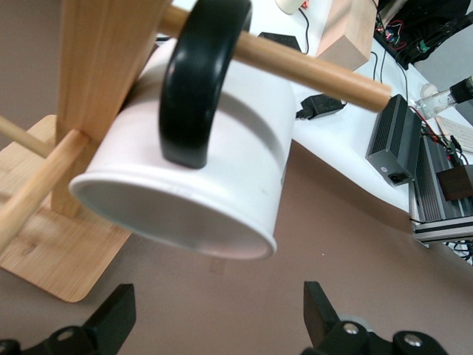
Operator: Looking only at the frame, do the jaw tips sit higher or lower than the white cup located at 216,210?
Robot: lower
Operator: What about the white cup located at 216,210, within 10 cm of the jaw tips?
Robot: yes
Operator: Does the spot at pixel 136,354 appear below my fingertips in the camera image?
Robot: yes
